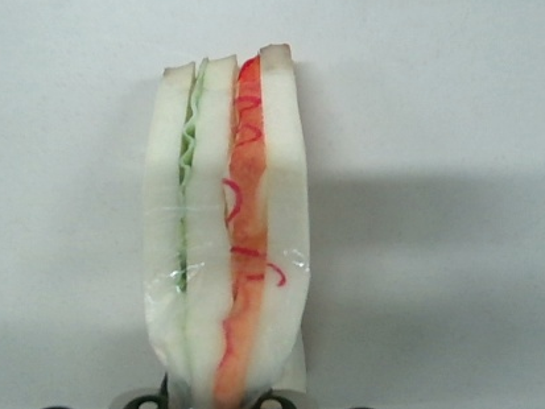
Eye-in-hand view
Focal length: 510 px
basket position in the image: not in this picture
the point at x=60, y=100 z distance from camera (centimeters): 20.7
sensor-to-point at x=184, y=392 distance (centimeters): 12.3
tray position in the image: not found
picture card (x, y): not in this picture
